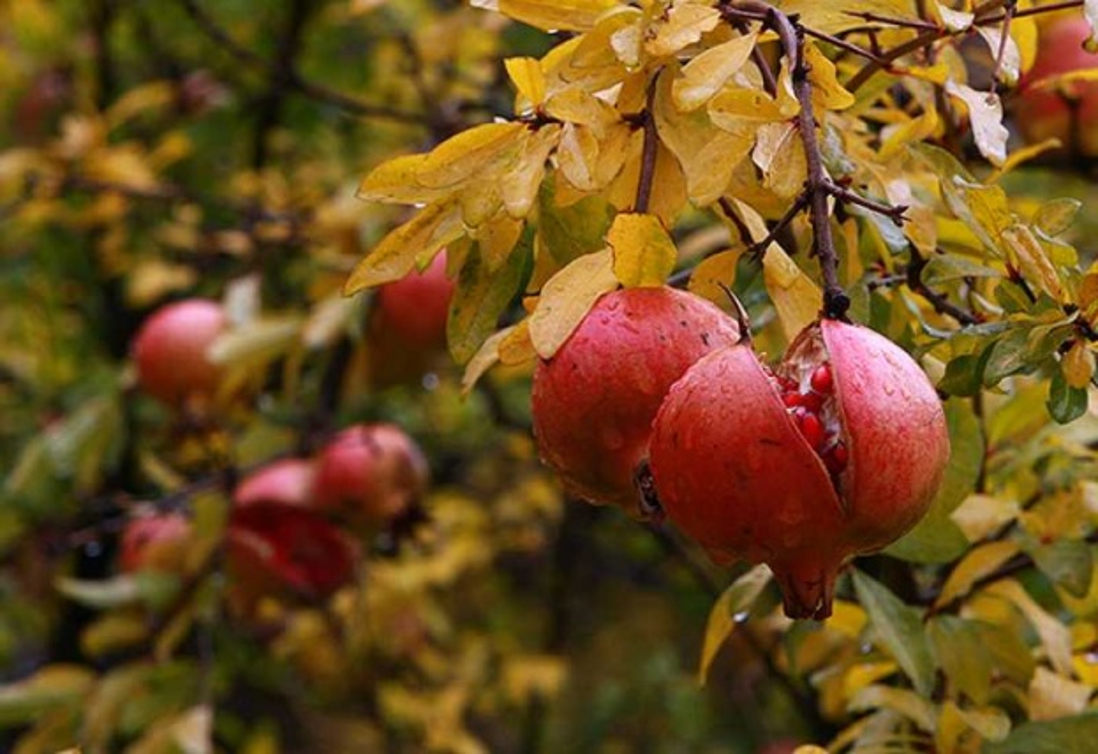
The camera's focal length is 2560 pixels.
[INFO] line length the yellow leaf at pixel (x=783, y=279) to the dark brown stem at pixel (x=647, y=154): 55 millimeters.
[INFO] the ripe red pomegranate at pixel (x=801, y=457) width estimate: 77 millimeters.
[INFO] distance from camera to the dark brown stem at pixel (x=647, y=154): 757 millimeters.
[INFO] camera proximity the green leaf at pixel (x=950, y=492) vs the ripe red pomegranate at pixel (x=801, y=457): The ripe red pomegranate.
